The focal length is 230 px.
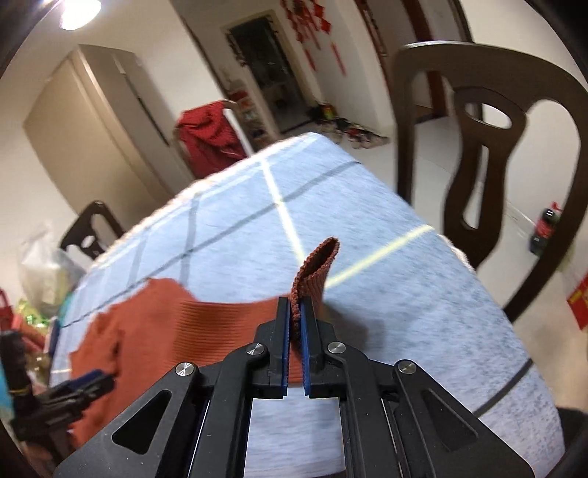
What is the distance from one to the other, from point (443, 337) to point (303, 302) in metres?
0.10

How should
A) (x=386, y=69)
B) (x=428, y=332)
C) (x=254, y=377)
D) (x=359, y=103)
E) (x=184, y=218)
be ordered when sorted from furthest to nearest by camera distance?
(x=359, y=103) → (x=386, y=69) → (x=184, y=218) → (x=428, y=332) → (x=254, y=377)

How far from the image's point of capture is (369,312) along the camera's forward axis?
16.2 centimetres

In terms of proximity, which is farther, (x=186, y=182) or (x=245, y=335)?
(x=186, y=182)

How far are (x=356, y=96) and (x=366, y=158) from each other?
33.25 inches

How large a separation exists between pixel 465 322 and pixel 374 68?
2278 mm

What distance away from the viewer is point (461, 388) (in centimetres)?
9.2

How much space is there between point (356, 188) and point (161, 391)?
268 millimetres

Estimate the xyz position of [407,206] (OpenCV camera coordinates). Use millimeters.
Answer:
(123, -44, 217)

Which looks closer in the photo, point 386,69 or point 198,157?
point 198,157

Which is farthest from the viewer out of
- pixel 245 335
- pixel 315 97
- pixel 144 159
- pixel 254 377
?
pixel 315 97

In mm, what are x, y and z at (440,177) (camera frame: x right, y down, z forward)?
(1065, -498, 1316)

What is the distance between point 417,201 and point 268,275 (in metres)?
1.35

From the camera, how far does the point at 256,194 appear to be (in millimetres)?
359

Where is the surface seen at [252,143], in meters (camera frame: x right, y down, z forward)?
(-0.207, -0.539, 1.079)

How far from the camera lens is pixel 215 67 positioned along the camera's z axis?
2.15 meters

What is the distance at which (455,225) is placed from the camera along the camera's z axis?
1.147ft

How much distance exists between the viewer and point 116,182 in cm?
86.8

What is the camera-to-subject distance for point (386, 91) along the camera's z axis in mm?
1656

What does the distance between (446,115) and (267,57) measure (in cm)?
272.7

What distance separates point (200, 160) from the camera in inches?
40.06

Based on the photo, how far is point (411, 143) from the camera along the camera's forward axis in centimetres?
36.9

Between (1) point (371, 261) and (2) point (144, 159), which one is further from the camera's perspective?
(2) point (144, 159)
